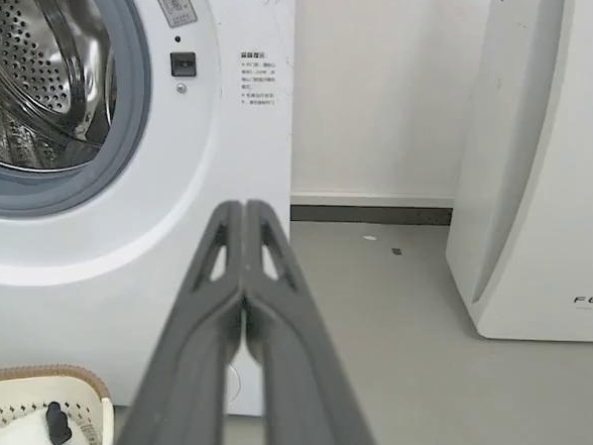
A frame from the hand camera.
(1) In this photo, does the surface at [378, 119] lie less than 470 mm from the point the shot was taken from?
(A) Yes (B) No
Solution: (B)
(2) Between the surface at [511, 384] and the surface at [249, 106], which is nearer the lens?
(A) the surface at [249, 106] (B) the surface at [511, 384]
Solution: (A)
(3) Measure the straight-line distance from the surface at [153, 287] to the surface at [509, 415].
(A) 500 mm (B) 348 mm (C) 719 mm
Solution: (A)
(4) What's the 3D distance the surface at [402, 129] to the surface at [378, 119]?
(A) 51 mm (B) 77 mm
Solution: (A)
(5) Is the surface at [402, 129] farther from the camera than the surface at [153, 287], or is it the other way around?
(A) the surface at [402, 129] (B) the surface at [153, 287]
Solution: (A)
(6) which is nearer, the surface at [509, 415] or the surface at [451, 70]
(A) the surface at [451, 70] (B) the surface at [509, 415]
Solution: (B)
